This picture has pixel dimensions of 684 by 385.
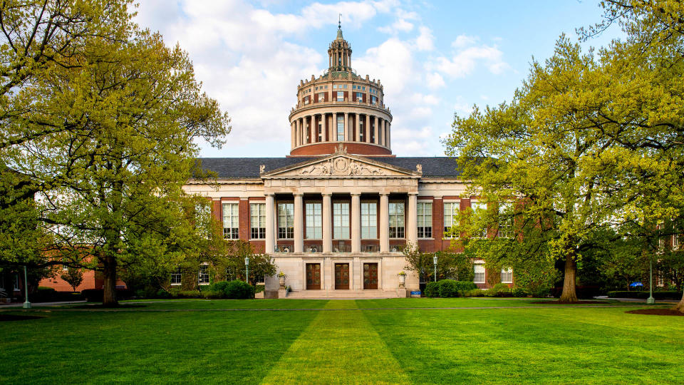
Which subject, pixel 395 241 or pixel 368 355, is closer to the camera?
pixel 368 355

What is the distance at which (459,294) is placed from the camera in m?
50.3

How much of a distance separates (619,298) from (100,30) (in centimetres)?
4939

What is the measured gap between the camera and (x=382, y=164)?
62219 millimetres

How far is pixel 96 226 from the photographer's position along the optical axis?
2412 centimetres

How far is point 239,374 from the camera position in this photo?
35.6ft

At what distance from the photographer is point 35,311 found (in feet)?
97.8

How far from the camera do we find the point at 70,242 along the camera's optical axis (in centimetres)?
2436

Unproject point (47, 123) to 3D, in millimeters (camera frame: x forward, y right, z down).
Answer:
(21000, -11570, -2700)

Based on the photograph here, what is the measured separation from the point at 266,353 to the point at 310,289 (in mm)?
47943

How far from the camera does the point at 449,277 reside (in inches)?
2244

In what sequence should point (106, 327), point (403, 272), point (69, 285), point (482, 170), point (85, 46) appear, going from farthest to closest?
point (69, 285) → point (403, 272) → point (482, 170) → point (85, 46) → point (106, 327)

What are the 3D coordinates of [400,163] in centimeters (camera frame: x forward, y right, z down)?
(7206, 792, -389)

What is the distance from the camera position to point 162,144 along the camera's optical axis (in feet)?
90.9

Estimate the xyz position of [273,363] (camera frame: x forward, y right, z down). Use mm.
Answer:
(12023, -1530, 3837)

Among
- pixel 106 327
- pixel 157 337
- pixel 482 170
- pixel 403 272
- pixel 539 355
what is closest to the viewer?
pixel 539 355

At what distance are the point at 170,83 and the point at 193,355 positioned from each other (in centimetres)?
2128

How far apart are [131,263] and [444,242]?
4357cm

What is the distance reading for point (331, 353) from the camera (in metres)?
13.3

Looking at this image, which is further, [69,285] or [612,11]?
[69,285]

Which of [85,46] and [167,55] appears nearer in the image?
[85,46]

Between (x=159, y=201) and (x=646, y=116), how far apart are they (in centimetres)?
2276

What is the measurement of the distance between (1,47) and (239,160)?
51787 mm
